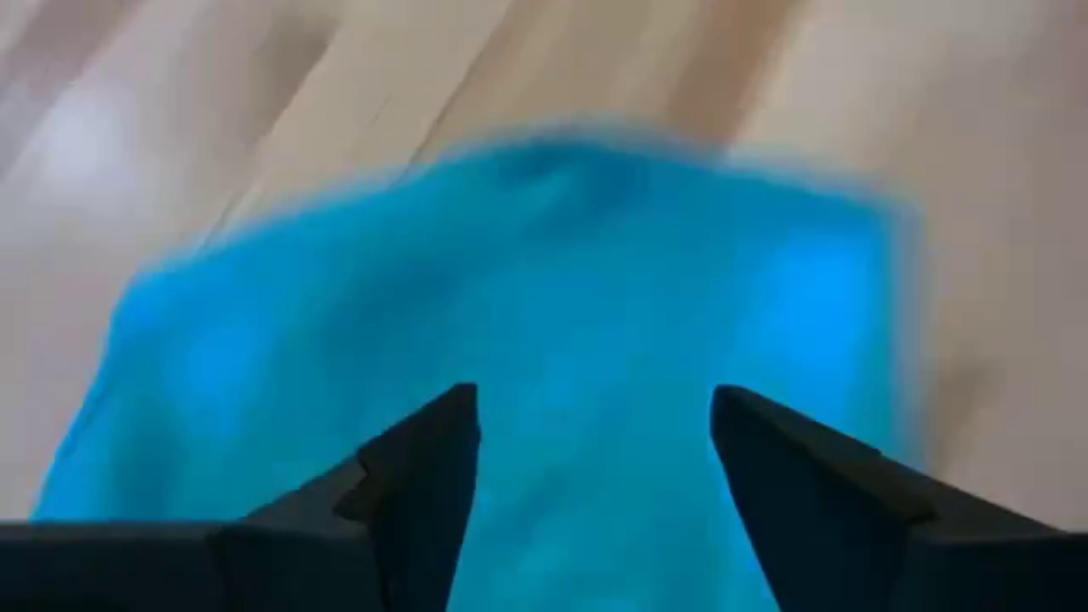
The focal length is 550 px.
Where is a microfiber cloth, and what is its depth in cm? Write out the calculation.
Pixel: (599, 274)
Endpoints: (99, 372), (896, 372)
Size in the image = 896 - 99 = 797 px
Real size: about 26.3 cm
Distance from the camera = focal length * real size / size in the image = 550 * 26.3 / 797 = 18.1 cm
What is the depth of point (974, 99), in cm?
20.5
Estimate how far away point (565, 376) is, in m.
0.18
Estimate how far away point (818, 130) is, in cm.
20.0
